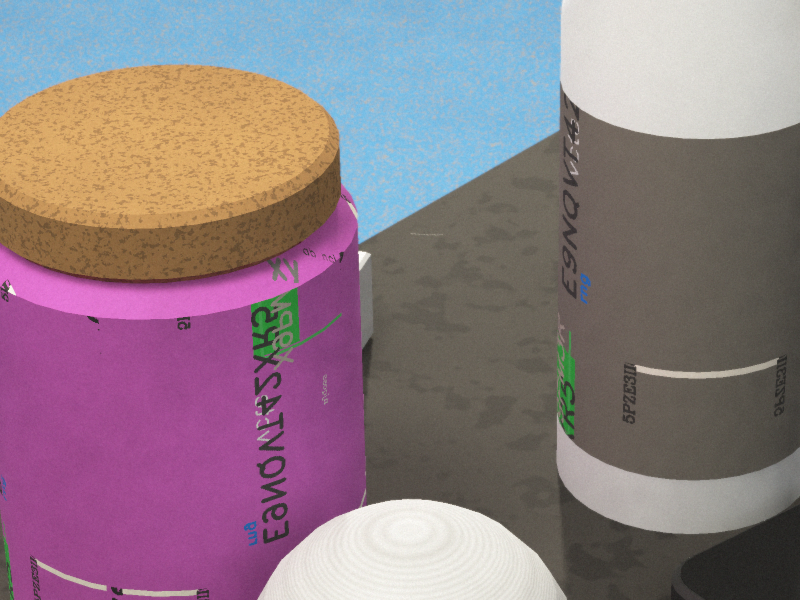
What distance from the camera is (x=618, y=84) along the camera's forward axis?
564 millimetres

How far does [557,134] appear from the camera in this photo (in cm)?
80.0

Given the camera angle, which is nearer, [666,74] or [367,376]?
[666,74]

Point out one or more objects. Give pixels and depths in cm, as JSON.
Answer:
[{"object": "jar", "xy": [174, 334], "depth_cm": 50.5}]

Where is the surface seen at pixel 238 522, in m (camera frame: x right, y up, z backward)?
(-0.033, -0.045, -0.530)

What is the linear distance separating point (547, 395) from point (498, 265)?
7.0 cm

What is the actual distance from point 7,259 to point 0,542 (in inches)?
4.67

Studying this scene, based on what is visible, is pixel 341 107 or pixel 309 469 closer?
pixel 309 469

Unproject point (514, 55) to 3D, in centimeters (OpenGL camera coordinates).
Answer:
(10.4, 22.2, -238.0)

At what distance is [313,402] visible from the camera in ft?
1.735

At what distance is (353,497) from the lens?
55.5cm

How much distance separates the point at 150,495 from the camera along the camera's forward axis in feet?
1.716

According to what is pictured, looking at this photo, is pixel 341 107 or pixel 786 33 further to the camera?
pixel 341 107

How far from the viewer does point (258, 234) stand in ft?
1.658

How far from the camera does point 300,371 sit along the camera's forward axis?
0.522 metres

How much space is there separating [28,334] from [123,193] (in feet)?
0.114

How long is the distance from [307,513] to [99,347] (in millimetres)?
61

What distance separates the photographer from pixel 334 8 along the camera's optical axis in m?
2.483
